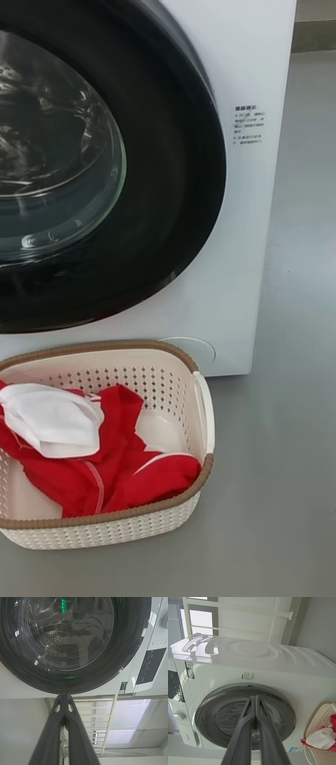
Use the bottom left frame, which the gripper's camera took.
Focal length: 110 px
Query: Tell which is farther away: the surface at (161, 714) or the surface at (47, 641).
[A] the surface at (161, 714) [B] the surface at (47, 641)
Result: A
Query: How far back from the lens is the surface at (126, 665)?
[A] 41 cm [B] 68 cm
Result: A
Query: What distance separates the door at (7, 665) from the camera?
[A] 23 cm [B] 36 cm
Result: B
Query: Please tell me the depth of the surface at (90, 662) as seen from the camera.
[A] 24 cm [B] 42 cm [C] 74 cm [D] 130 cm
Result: B
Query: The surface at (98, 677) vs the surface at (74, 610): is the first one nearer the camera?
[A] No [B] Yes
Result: A
